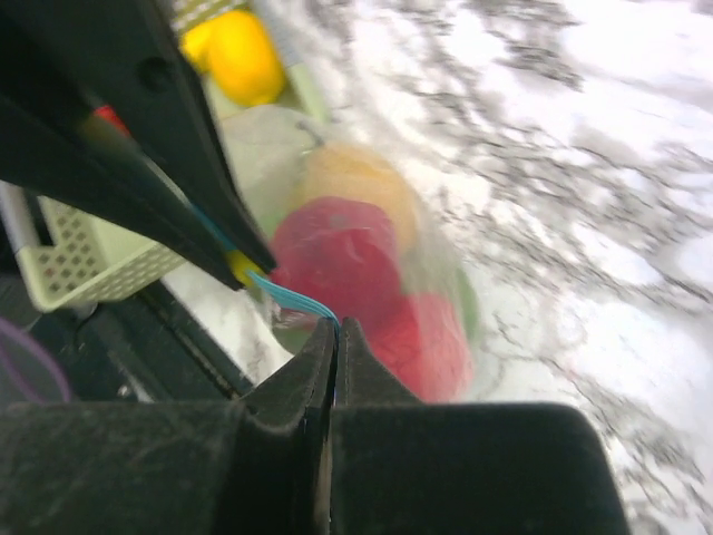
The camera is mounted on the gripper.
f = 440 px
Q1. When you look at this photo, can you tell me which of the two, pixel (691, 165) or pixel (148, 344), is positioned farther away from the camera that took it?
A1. pixel (148, 344)

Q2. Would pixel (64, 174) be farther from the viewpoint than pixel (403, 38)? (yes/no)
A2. No.

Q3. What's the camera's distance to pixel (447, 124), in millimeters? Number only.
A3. 376

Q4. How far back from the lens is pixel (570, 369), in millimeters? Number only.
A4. 339

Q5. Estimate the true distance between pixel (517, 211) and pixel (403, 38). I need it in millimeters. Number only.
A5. 187

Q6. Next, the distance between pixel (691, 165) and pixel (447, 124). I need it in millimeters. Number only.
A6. 188

